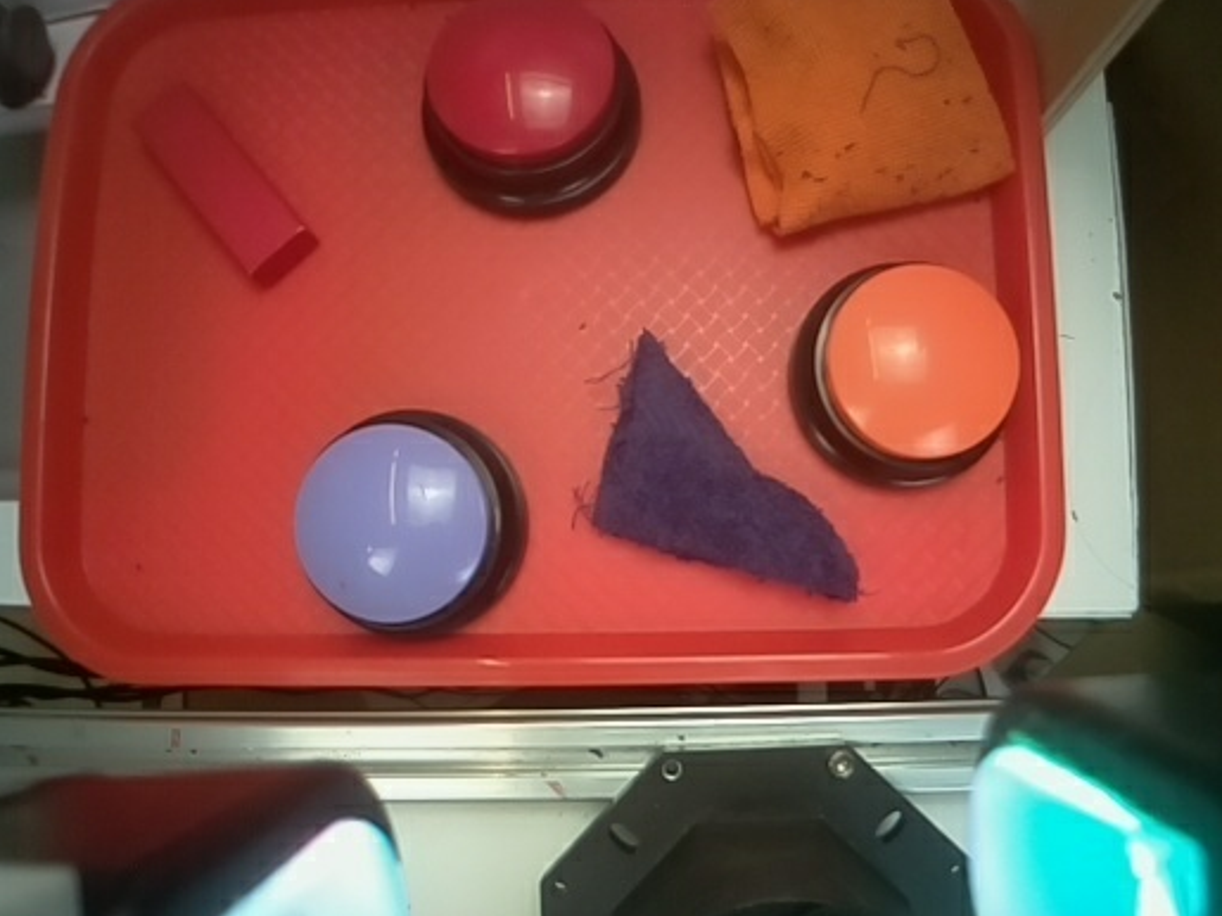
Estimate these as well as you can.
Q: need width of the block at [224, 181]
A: Approximately 30 mm.
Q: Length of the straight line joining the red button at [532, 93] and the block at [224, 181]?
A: Approximately 130 mm.
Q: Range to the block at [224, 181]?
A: Approximately 294 mm.
